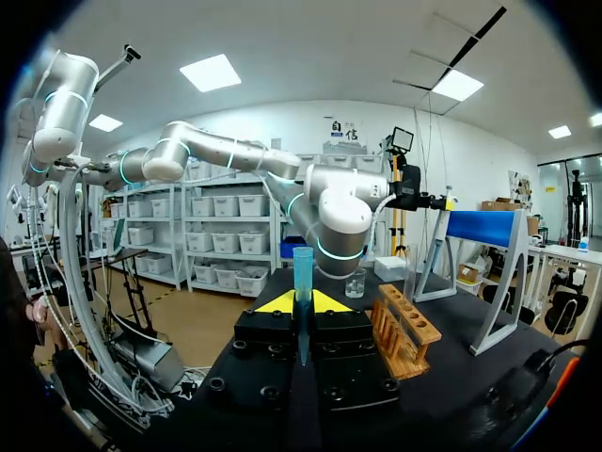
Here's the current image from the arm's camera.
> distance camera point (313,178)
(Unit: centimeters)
That's 42.9 centimeters.
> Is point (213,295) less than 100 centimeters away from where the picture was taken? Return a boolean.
False
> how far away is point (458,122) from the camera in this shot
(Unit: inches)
Close to 93.2 inches.
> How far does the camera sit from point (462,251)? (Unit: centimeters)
Depth: 237.2 centimeters.
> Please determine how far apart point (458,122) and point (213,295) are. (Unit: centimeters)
The distance is about 460.7 centimeters.
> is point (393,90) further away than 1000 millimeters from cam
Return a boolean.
True
